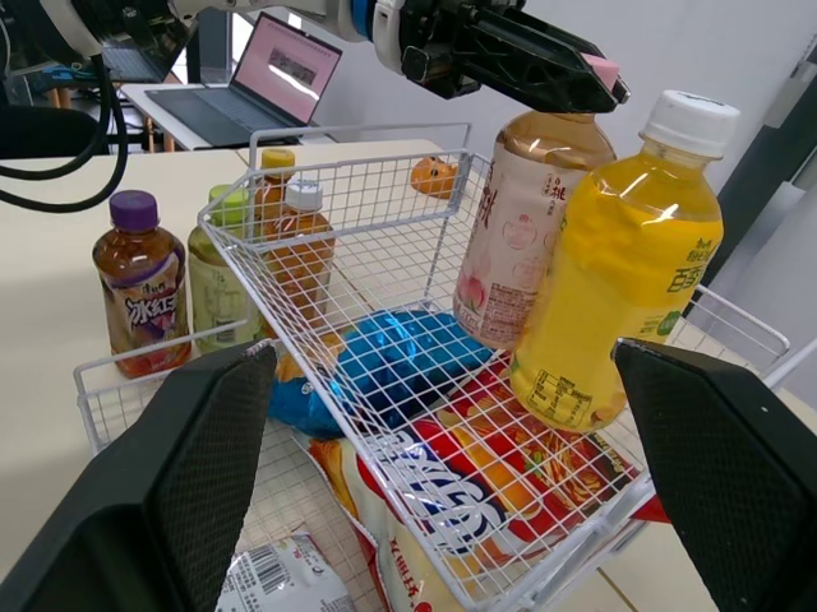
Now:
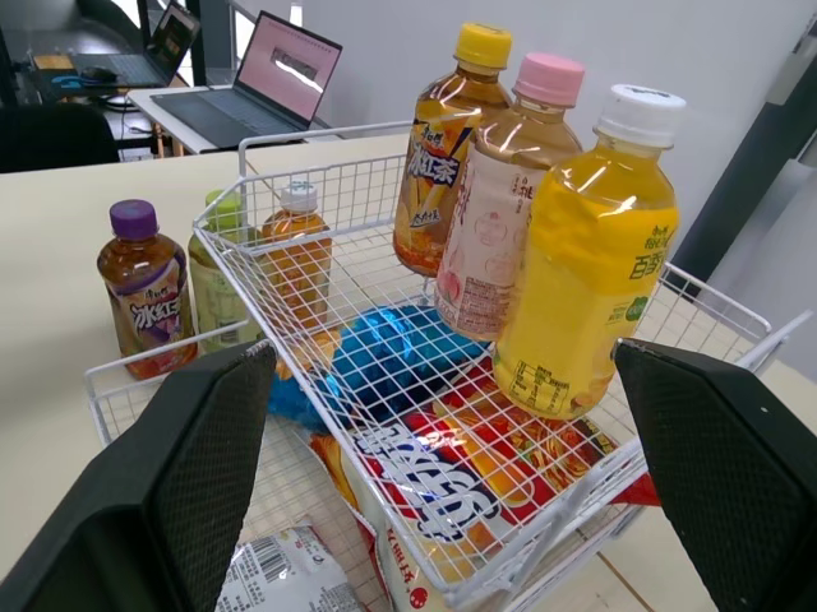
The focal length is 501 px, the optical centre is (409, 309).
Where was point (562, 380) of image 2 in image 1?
[585, 392]
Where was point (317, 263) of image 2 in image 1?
[323, 262]
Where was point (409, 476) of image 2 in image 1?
[413, 485]
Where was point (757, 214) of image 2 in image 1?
[752, 234]
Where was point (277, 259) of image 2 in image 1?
[282, 257]
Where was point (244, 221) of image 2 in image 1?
[250, 216]
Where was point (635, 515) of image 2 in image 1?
[636, 532]
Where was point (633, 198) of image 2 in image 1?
[675, 207]
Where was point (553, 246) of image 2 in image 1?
[583, 251]
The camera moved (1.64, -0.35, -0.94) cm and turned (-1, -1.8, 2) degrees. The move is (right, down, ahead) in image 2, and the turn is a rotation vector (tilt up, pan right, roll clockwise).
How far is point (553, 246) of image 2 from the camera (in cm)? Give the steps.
Match in image 1: (583, 251)
Lens distortion: small
With the camera's turn undone = (583, 251) rotated by (1, 1.8, -2) degrees = (599, 235)
Shift in x = 599 − 553 = 46 px
Pixels from centre = 599 − 409 = 190 px
Depth = (focal length × move right − pixels from centre × move ahead) ÷ shift = (501 × 1.64 − 190 × (-0.94)) ÷ 46 = (821.64 − (-178.6)) ÷ 46 = 1000.24 ÷ 46 = 21.7 cm
